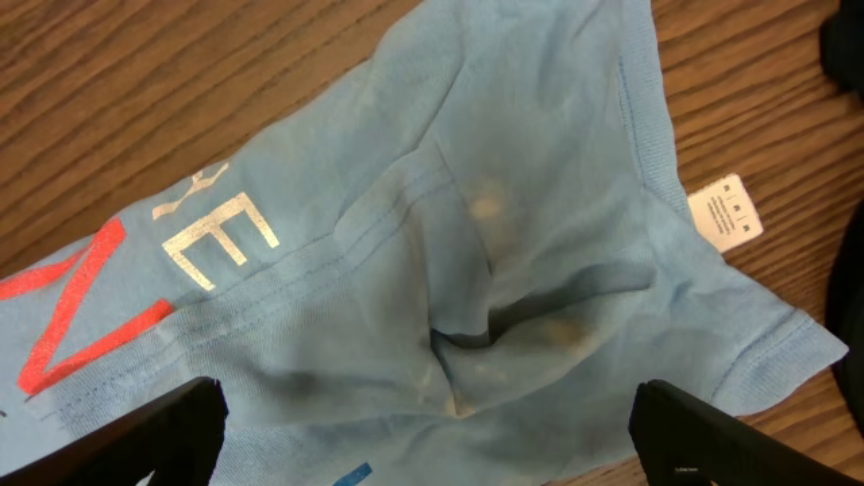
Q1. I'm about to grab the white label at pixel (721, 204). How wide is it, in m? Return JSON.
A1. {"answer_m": 0.02}

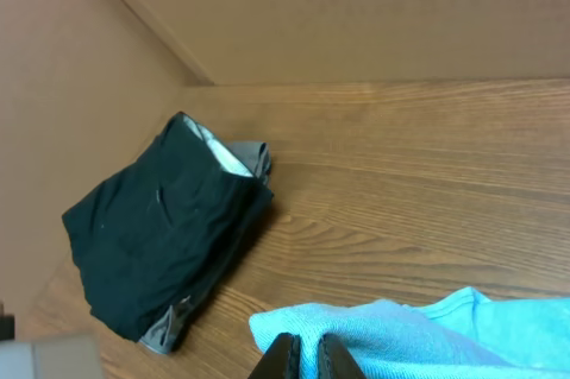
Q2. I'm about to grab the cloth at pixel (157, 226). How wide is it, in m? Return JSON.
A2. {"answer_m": 0.27}

